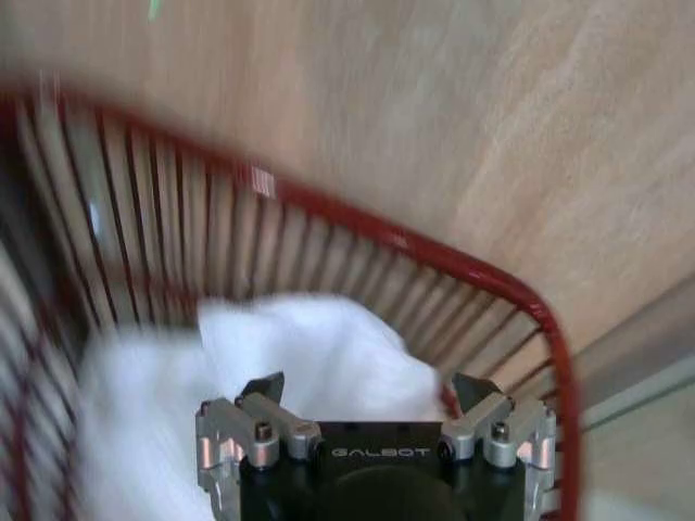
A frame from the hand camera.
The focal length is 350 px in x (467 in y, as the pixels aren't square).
How far away from the viewer does the surface at column 528, row 296 sit?
Answer: 0.220 m
